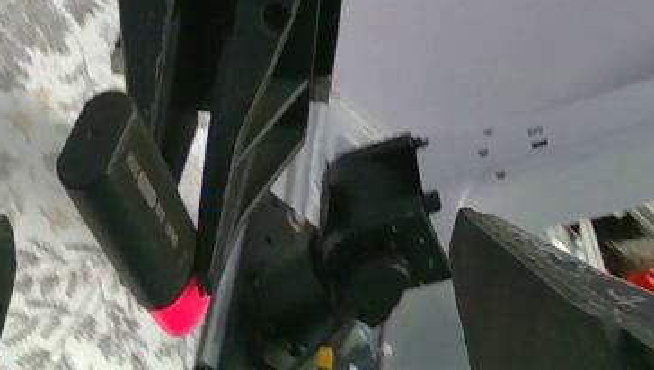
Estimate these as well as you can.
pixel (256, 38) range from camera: 213 mm.
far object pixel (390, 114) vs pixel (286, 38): Pixel (390, 114).
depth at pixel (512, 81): 780 mm.
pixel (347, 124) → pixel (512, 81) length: 168 mm.
